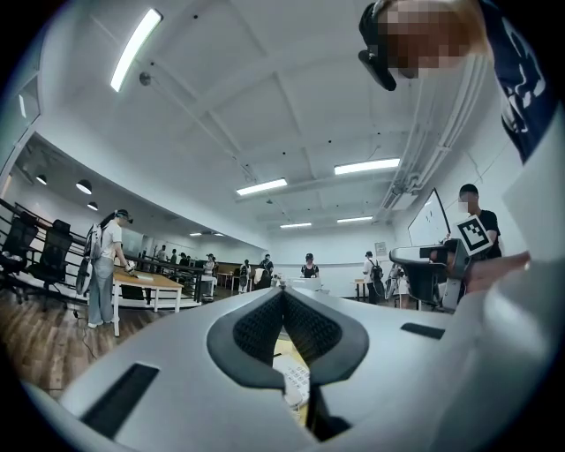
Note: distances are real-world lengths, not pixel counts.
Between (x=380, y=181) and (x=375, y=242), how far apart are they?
3.02 m

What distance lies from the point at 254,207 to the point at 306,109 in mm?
3981

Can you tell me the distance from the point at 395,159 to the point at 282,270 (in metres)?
5.74

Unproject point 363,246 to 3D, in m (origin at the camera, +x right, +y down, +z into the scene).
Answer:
(3.516, 0.978, 5.160)

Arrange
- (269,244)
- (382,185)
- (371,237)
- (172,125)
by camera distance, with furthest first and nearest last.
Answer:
(269,244) > (371,237) > (382,185) > (172,125)

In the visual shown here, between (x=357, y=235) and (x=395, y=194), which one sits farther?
(x=357, y=235)

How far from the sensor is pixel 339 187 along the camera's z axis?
393.4 cm

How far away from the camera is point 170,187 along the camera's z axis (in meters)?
2.58

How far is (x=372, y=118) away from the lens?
6.452 feet

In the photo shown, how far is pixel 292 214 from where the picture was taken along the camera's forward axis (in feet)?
18.49

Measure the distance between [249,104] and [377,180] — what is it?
11.863ft

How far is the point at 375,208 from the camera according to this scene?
4.59 metres

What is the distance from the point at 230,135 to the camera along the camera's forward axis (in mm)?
2583

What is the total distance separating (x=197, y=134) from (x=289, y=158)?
2306mm

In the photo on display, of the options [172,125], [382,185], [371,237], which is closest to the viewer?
[172,125]

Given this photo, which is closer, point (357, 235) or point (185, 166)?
point (185, 166)

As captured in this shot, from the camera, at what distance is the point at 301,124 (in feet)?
7.75

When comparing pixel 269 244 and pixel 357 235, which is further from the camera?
pixel 269 244

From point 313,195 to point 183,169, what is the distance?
4.01 metres

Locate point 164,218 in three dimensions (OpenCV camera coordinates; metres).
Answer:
(-5.329, -0.254, 4.945)

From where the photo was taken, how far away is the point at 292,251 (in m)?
6.13

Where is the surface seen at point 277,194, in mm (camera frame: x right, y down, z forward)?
(-119, -937, 4171)

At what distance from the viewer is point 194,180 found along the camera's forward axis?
10.588ft
